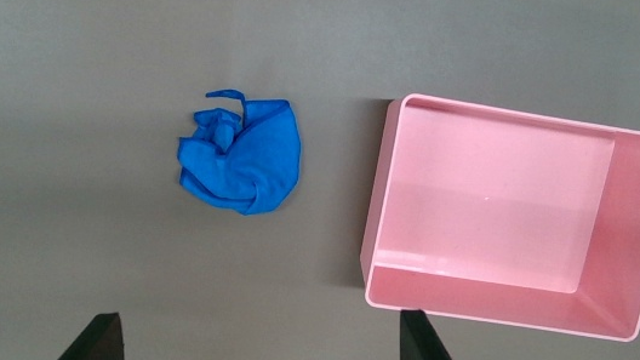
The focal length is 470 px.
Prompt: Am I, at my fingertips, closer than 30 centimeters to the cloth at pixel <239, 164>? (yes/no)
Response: No

